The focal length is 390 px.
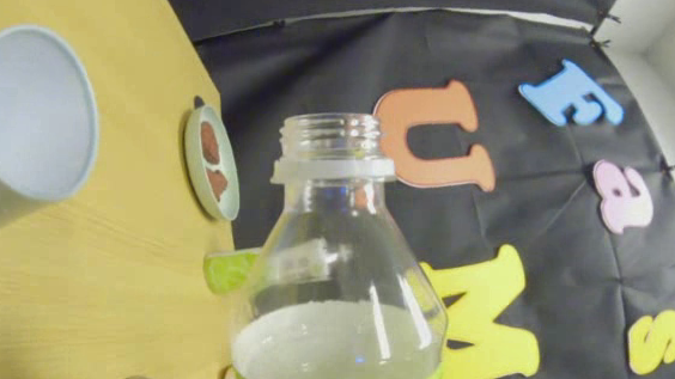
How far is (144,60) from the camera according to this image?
478 mm

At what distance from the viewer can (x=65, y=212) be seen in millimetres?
248

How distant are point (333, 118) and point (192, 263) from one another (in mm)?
534

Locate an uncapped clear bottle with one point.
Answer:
[336,354]

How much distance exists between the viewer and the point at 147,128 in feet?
1.58

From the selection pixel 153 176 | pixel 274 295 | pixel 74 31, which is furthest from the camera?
pixel 153 176

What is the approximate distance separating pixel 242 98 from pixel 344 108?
9.76 inches

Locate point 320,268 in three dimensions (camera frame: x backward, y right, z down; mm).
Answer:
(-93, -4, 22)

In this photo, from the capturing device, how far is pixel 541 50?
110.4 centimetres

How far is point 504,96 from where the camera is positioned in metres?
1.01

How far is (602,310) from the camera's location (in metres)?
0.79

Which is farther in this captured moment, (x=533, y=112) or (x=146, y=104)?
(x=533, y=112)

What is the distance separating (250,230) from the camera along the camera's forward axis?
0.81 metres

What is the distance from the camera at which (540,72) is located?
1.06 metres

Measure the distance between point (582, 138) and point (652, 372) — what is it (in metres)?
0.85

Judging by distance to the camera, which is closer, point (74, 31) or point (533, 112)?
point (74, 31)

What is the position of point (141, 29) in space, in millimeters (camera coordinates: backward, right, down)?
(-464, -279, -287)

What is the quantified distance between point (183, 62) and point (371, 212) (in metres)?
0.77
